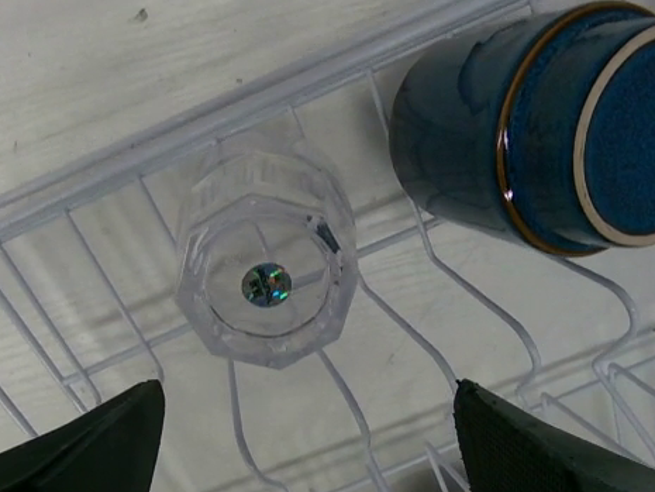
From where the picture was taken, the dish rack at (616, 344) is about 269 mm away.
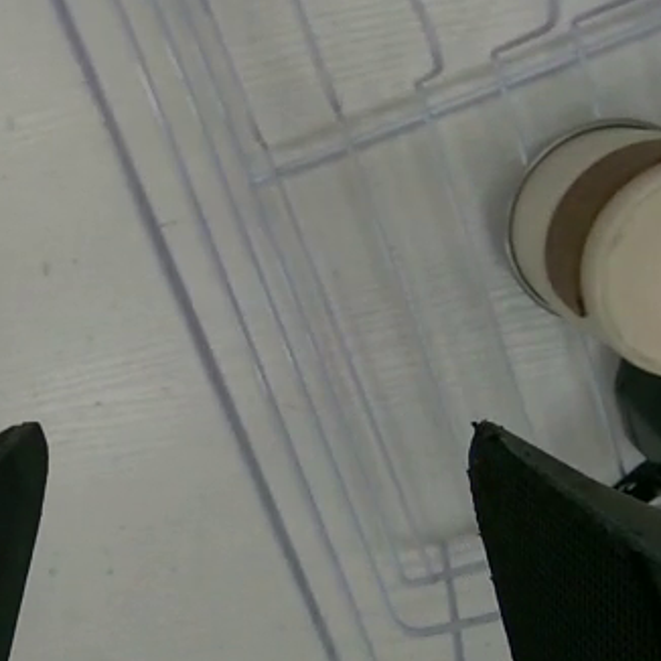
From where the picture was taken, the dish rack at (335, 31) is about 319 mm away.
